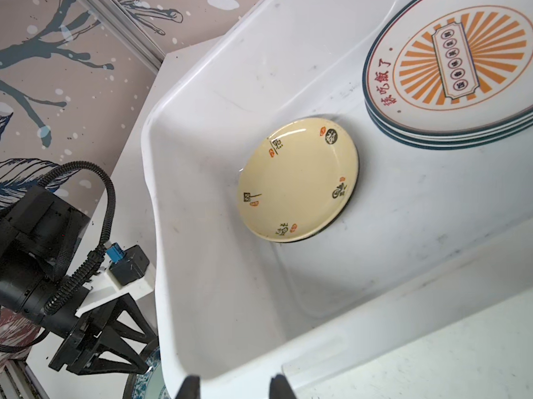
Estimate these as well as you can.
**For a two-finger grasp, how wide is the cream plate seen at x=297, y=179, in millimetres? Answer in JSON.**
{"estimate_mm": 151}

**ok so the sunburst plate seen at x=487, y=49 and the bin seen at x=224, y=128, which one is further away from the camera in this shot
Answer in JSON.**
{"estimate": "bin"}

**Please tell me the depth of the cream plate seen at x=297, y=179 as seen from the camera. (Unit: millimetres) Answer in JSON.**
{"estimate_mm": 384}

